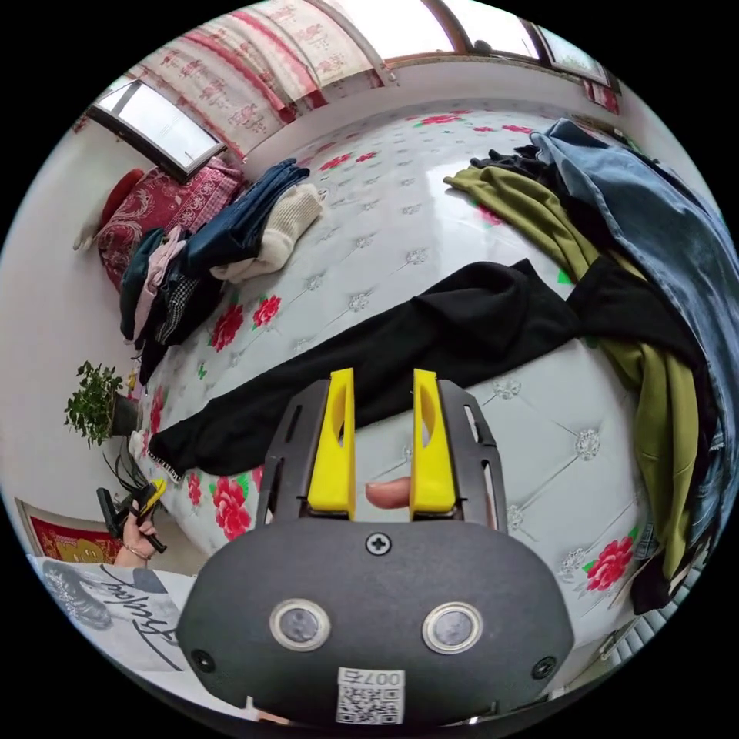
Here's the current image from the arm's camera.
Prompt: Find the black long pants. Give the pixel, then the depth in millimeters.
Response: (430, 339), 252 millimeters

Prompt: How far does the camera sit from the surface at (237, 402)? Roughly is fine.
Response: about 356 millimeters

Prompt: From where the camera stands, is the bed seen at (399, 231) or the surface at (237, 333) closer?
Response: the bed seen at (399, 231)

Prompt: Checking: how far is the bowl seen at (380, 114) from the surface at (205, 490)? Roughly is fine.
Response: not found

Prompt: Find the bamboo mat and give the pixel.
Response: bamboo mat not found

